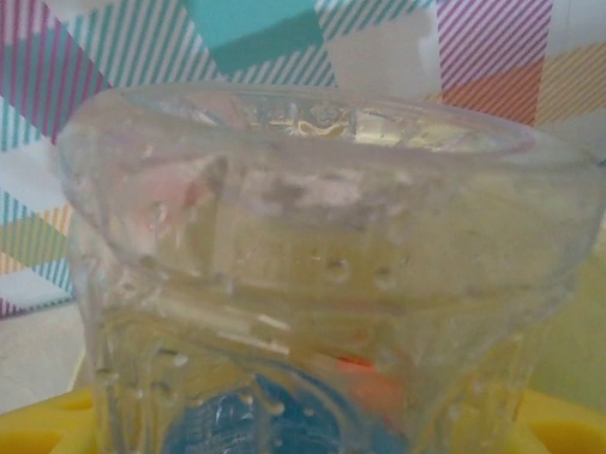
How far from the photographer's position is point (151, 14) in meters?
0.33

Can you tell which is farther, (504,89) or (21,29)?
(504,89)

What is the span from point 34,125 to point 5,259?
0.24 metres

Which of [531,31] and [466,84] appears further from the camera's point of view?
[466,84]

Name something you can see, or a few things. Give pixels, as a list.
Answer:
- held bottle [324,294]

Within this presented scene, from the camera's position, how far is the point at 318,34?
1.190 feet

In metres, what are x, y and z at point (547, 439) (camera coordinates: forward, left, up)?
(0.071, -0.036, -0.031)

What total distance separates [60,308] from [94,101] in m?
0.37

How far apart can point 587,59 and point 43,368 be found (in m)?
0.69

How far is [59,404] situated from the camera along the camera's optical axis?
76 mm

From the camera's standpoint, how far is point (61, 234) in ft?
1.75

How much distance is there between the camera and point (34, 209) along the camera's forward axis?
491mm

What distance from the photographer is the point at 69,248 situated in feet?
1.80

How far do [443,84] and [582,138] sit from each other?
0.19 meters

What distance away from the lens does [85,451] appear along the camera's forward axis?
6.5 centimetres

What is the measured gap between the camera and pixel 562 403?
3.06 inches

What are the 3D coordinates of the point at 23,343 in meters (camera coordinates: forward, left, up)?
(0.625, 0.382, -0.159)

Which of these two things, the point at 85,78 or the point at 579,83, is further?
the point at 579,83
